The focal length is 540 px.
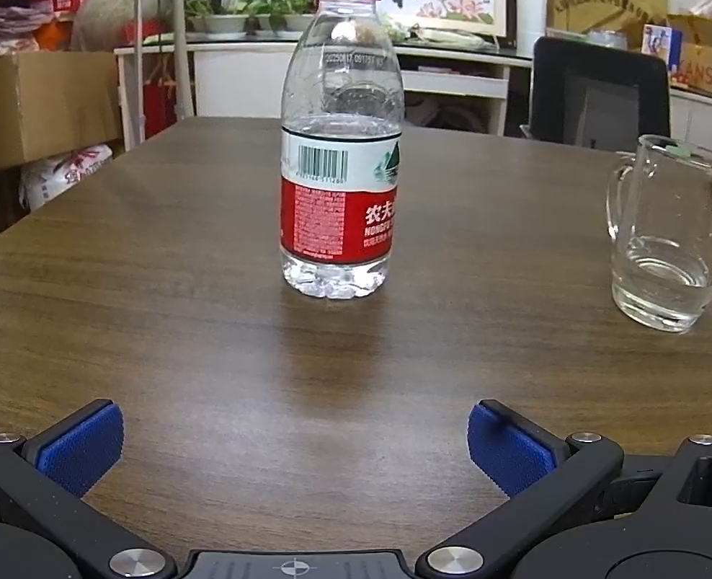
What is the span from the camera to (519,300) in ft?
0.988

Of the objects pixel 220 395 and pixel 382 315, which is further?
pixel 382 315

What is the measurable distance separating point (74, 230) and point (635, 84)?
149.1 cm

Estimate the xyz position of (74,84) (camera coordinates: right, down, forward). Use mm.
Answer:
(-858, -639, 1415)

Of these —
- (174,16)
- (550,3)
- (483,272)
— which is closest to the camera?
(483,272)

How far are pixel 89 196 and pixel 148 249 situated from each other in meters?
0.136

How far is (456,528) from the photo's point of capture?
0.539 ft

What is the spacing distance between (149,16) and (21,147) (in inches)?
22.80

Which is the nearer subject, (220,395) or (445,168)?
(220,395)

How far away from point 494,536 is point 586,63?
1.536 m

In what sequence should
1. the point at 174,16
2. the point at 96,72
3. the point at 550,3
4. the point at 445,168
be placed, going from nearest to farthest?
the point at 445,168 < the point at 174,16 < the point at 96,72 < the point at 550,3

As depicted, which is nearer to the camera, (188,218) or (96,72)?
(188,218)

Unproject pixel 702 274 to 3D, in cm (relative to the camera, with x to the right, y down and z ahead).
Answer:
(19.4, -0.7, 25.5)

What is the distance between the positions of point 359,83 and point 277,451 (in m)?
0.163

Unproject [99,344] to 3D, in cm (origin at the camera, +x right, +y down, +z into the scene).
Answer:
(-12.2, 2.7, 23.6)

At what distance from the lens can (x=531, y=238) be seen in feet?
1.250

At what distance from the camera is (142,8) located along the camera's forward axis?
4.606 feet

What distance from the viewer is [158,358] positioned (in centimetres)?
23.3

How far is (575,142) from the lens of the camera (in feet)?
4.590

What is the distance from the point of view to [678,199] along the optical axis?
24.3cm

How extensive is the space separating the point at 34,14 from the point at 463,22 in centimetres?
169.7

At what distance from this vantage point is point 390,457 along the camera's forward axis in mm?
192

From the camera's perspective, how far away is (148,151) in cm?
54.0
